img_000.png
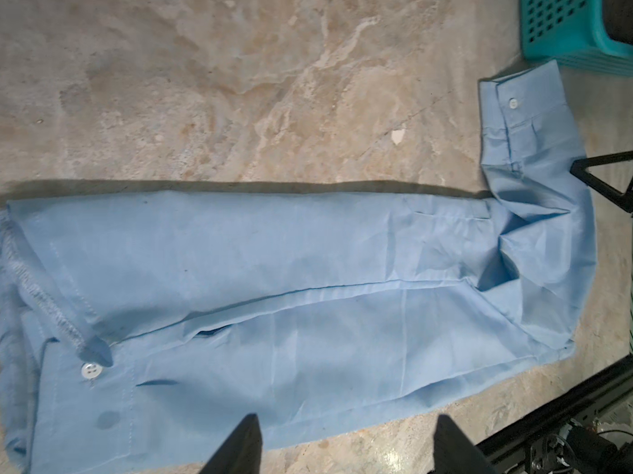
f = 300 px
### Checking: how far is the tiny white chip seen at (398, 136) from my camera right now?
33.6cm.

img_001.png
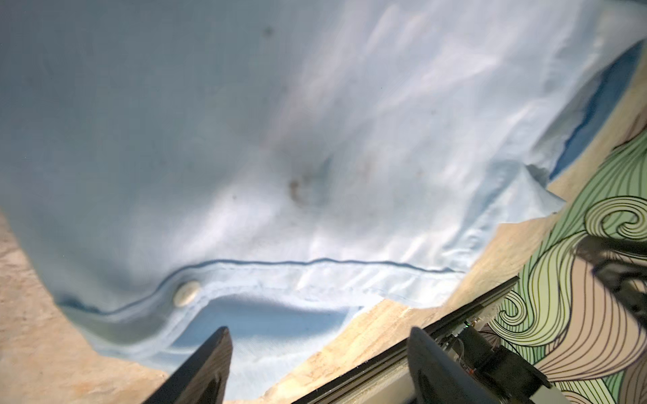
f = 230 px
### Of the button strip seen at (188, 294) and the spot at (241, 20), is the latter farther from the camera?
No.

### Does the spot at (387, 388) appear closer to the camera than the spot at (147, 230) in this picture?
No.

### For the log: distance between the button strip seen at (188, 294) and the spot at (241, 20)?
10.3cm.

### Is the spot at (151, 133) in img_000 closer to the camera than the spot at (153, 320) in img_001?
No.

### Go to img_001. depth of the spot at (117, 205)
8.3cm.

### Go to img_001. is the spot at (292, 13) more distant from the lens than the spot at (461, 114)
No.

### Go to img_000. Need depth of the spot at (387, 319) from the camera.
31.5cm.

